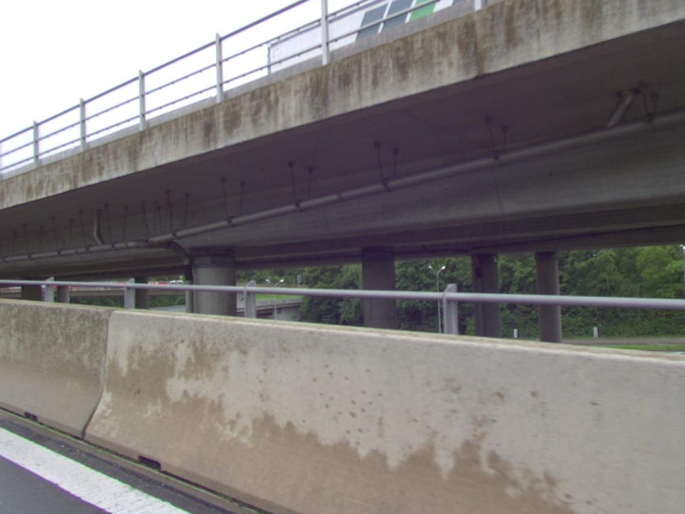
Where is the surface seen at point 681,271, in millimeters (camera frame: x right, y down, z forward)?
(40940, 1694, 71458)

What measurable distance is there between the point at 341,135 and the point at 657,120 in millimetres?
4312

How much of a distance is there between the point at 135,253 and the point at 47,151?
195 inches

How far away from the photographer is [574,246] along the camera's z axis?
24377 mm

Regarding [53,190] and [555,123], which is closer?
[555,123]

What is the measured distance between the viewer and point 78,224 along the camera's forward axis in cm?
1834

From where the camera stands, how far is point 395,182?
31.1 feet

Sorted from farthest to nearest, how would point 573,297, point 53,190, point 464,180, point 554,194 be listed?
point 53,190 > point 464,180 > point 554,194 > point 573,297

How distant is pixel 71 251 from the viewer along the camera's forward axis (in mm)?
20194

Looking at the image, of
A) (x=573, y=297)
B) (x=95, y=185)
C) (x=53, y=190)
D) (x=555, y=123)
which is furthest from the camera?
(x=53, y=190)

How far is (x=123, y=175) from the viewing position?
10947 millimetres

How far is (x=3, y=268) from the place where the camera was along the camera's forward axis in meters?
24.1

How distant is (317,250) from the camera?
23.0 metres

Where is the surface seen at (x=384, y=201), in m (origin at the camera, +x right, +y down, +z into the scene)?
(0.81, -1.03, 11.46)

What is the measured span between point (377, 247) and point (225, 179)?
9895 mm

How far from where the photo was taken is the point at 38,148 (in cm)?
1412

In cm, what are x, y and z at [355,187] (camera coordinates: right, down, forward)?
(23, -113, 1001)

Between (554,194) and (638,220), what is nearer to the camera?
(554,194)

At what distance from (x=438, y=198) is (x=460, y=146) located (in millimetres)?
1205

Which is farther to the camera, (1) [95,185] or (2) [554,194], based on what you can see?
(1) [95,185]

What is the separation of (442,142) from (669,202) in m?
3.64

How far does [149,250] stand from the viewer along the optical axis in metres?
15.0

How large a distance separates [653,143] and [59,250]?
18665 mm
